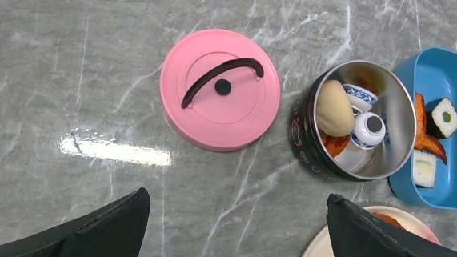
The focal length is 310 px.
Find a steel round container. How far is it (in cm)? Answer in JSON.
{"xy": [393, 107], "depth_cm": 33.4}
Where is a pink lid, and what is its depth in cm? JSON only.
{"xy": [226, 107], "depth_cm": 31.2}
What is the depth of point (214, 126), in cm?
30.6
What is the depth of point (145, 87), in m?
0.309
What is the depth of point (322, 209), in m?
0.347
